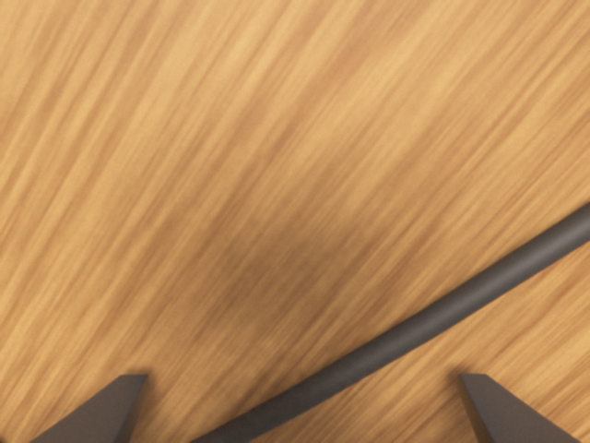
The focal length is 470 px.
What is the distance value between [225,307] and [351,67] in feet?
0.180

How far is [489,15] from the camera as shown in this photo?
0.080 metres

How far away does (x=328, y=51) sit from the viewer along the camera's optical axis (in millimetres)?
81

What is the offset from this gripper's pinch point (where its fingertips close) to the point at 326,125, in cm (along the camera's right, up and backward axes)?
(0.4, 5.2, 1.5)

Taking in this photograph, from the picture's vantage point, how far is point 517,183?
0.301ft

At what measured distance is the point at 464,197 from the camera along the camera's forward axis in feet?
0.303

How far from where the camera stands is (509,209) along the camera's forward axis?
9.4cm

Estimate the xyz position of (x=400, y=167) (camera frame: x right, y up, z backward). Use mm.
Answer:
(20, 10, -90)

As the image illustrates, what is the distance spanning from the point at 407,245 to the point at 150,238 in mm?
52

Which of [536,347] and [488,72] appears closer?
[488,72]

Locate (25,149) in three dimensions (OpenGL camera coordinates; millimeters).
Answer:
(-50, 13, -86)

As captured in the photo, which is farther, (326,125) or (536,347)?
(536,347)

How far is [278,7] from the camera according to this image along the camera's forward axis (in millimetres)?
79

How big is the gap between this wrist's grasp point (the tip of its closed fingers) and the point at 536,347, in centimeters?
5.4

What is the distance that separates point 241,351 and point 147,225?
35 mm

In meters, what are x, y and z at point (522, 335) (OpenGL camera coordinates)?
(0.051, -0.026, -0.105)

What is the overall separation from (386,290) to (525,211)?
3.2cm

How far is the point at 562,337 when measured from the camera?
0.347 ft

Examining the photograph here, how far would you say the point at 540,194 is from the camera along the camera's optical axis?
0.093 m

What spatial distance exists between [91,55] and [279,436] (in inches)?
3.67

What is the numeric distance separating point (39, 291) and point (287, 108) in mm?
64

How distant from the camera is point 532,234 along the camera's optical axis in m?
0.096
